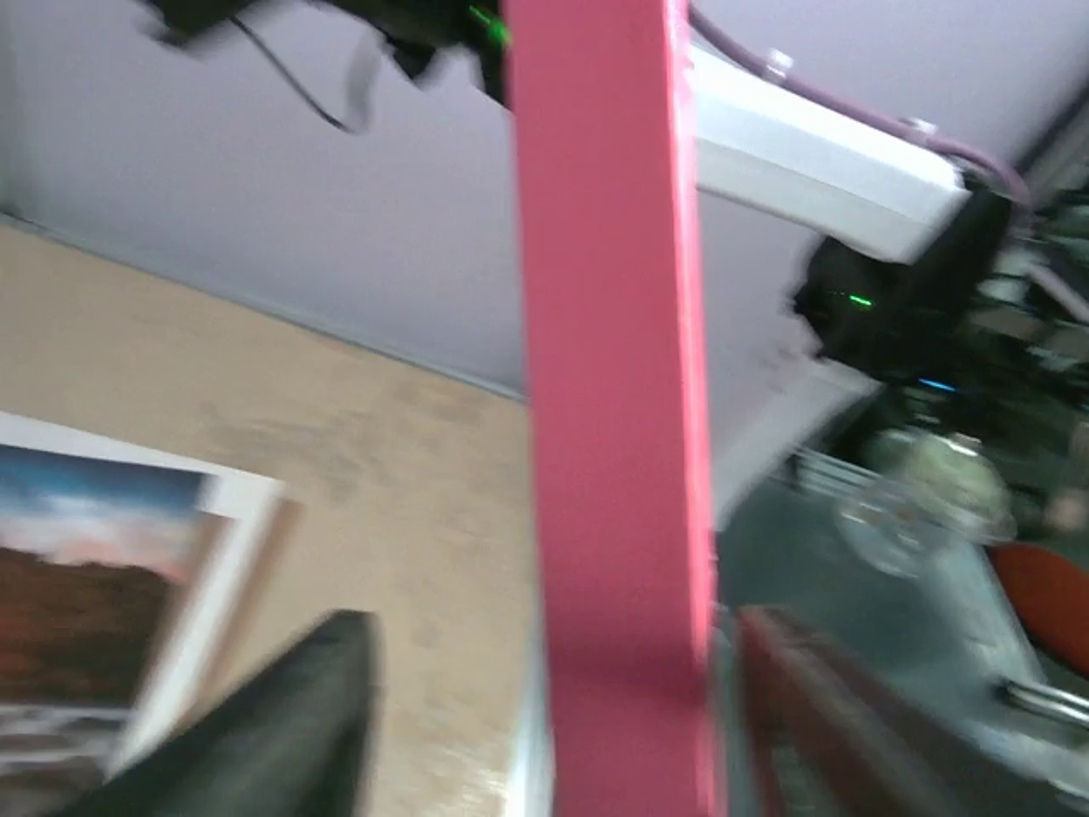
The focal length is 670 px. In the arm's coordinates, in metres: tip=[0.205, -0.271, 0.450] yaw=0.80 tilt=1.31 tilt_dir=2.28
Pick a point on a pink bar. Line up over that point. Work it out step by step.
Pink bar: pixel (603, 106)
Where the gripper would land: (555, 646)
Offset right in the image ≈ -0.014 m (as if seen from straight overhead; perspective puts the point's pixel right of the landing spot)
Offset up in the image ≈ 0.033 m
Image right, in the arm's axes = (cos(yaw), sin(yaw)) = (cos(0.80), sin(0.80)) = (0.697, 0.717)
Image up, in the arm's axes = (-sin(yaw), cos(yaw)) = (-0.717, 0.697)
Move = offset right × image right + offset up × image up = -0.014 × (0.697, 0.717) + 0.033 × (-0.717, 0.697) = (-0.033, 0.013) m
New position = tip + move = (0.205, -0.271) + (-0.033, 0.013) = (0.172, -0.258) m
Distance to move = √((-0.033)² + 0.013²) = 0.035 m
Lined up before moving (within 0.02 m)? 0.035 ≥ 0.02, so no
